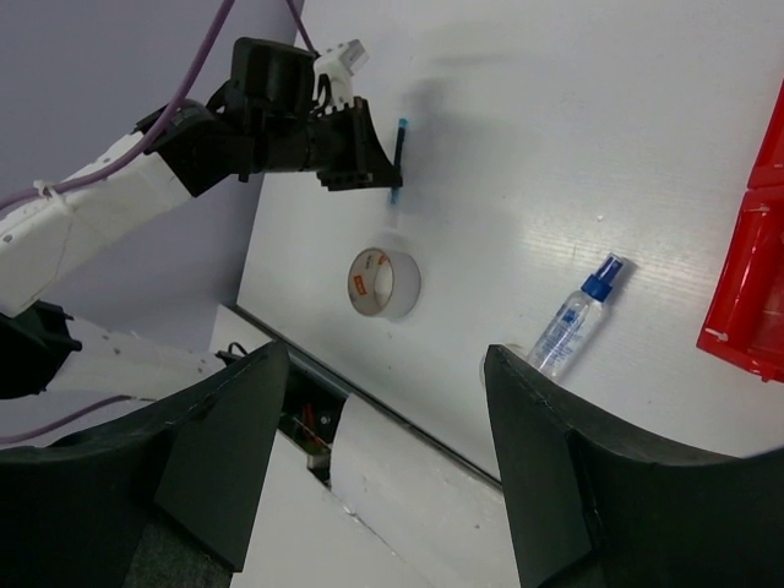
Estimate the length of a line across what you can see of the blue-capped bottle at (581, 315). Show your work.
Real size: about 3.6 cm
Opposite edges: (563, 303), (596, 326)
Apparent size = sqrt((596 - 563)^2 + (326 - 303)^2) = 40 px
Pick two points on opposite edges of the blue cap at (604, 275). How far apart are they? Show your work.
Real size: about 4.0 cm
Opposite edges: (591, 296), (618, 256)
Apparent size = sqrt((618 - 591)^2 + (296 - 256)^2) = 48 px
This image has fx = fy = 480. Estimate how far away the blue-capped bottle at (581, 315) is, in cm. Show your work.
Distance = focal length * real size / apparent size = 480 * 3.6 / 40 = 43.2 cm
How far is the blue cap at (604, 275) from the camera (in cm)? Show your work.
Distance = focal length * real size / apparent size = 480 * 4.0 / 48 = 40.0 cm
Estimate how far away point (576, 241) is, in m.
0.456
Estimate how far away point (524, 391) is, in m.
0.102
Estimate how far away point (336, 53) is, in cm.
50.7
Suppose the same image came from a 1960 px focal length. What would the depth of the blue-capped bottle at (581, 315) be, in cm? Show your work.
Distance = focal length * real size / apparent size = 1960 * 3.6 / 40 = 176.4 cm
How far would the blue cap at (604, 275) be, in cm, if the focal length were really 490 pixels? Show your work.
Distance = focal length * real size / apparent size = 490 * 4.0 / 48 = 40.8 cm
